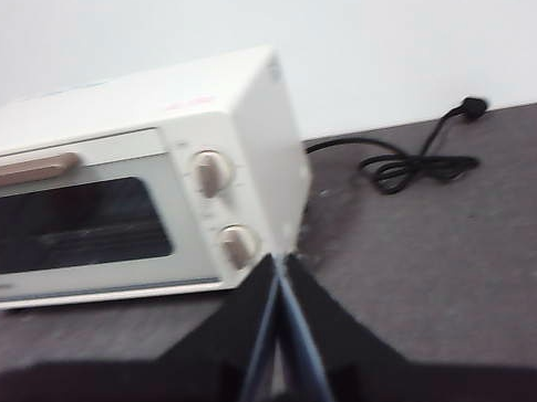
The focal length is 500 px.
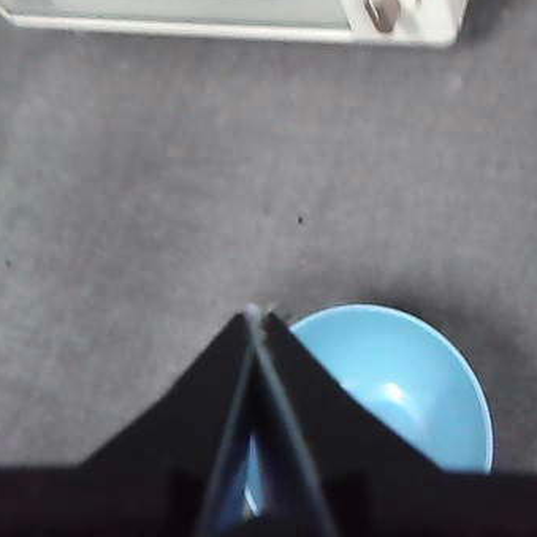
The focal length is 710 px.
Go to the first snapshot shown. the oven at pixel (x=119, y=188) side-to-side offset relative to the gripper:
left by 14.4 cm
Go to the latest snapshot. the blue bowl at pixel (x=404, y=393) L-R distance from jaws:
right by 7.8 cm
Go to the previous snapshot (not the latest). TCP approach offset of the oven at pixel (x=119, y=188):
29.5 cm
